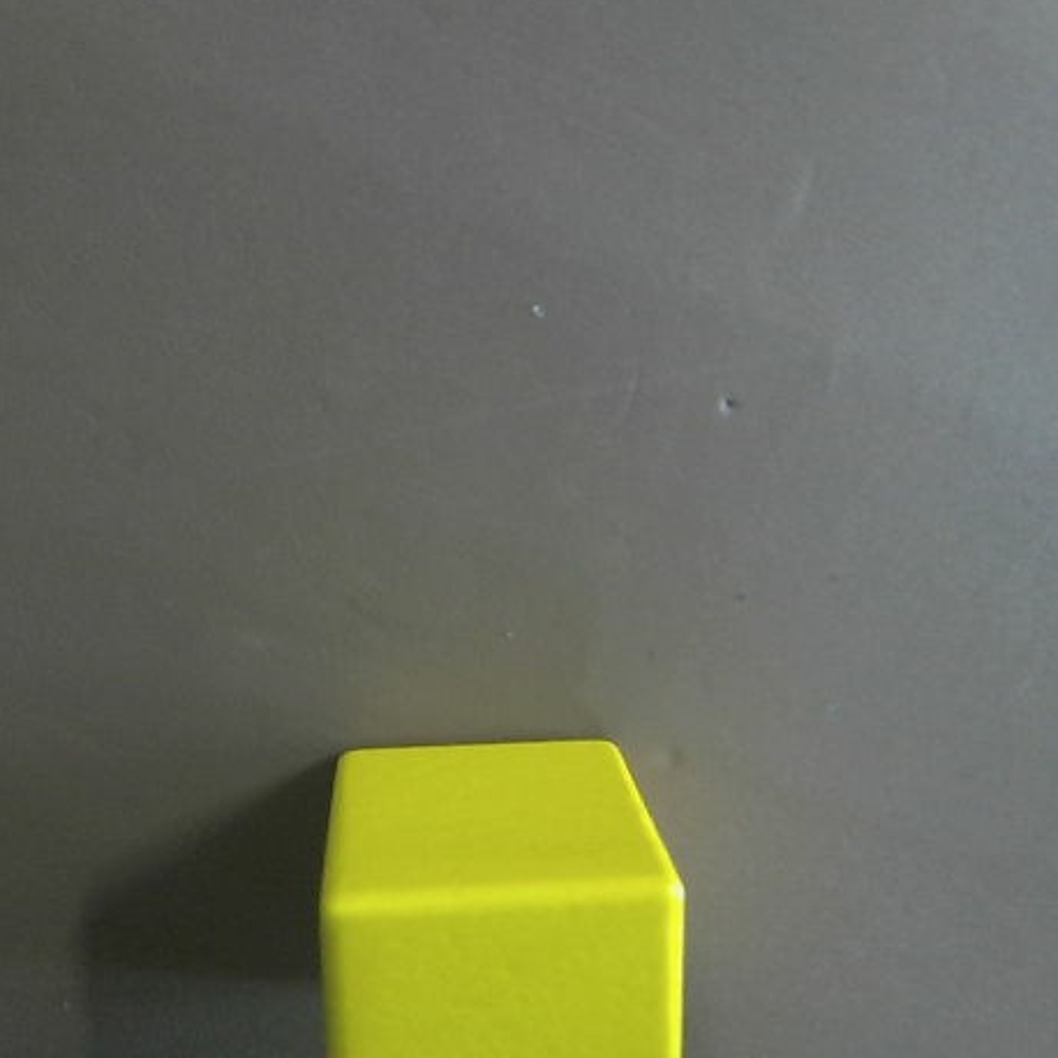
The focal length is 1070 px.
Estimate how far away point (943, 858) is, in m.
0.203
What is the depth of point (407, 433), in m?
0.179
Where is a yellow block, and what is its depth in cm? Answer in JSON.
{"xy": [502, 909], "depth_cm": 14.4}
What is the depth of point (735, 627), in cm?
19.0
